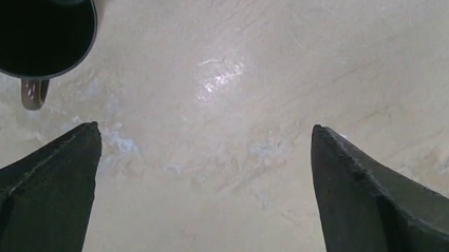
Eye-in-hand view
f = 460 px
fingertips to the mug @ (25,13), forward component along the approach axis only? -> Looks like 12.0 cm.
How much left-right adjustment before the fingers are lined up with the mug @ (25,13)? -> 11.4 cm left, more or less.
